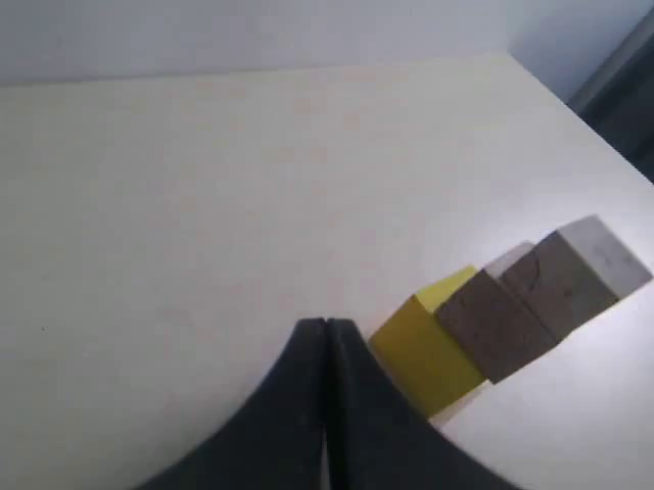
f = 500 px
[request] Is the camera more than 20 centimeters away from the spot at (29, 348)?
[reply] Yes.
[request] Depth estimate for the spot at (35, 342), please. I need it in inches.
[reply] Depth: 13.0 inches.
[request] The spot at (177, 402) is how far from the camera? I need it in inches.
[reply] Looks like 13.3 inches.
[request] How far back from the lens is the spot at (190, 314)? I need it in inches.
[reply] That's 15.0 inches.
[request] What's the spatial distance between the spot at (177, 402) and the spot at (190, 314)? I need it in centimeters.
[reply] Looks like 6.7 centimeters.
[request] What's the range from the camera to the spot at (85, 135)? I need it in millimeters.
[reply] Approximately 454 millimeters.
